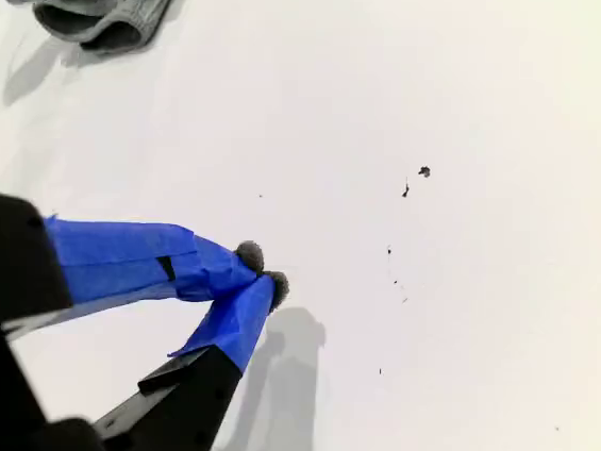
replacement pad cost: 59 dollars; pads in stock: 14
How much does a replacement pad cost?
A replacement pad costs 59 dollars.
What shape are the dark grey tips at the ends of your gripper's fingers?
They are small and rounded.
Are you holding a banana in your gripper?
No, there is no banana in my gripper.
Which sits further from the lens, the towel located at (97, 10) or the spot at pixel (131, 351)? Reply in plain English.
The towel located at (97, 10), it's more distant.
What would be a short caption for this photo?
Gripper above a marked white surface
